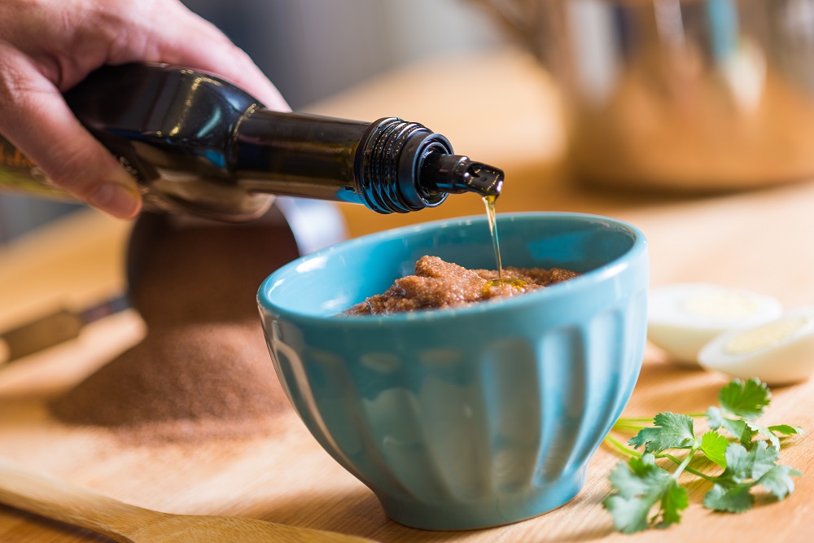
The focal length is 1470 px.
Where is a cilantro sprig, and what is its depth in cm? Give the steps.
Location: (715, 445)
Edges: (602, 502), (799, 427)
Size in the image = √((799 - 602)² + (502 - 427)²) = 211 px
Actual size ≈ 6.7 cm
Distance from the camera = focal length × actual size / size in the image = 1470 × 6.7 / 211 = 46.7 cm
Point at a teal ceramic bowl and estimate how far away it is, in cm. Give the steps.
Location: (466, 366)
Edges: (287, 389), (642, 340)
Size in the image = √((642 - 287)² + (389 - 340)²) = 358 px
Actual size ≈ 11.1 cm
Distance from the camera = focal length × actual size / size in the image = 1470 × 11.1 / 358 = 45.6 cm
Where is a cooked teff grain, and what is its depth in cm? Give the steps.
Location: (454, 287)
Edges: (345, 313), (576, 273)
Size in the image = √((576 - 345)² + (313 - 273)²) = 234 px
Actual size ≈ 7.6 cm
Distance from the camera = focal length × actual size / size in the image = 1470 × 7.6 / 234 = 47.7 cm
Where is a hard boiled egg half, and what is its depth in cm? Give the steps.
Location: (702, 316)
Edges: (647, 326), (779, 301)
Size in the image = √((779 - 647)² + (326 - 301)²) = 134 px
Actual size ≈ 5.4 cm
Distance from the camera = focal length × actual size / size in the image = 1470 × 5.4 / 134 = 59.2 cm
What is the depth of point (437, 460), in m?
0.45
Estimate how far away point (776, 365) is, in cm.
54.7
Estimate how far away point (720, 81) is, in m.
0.81
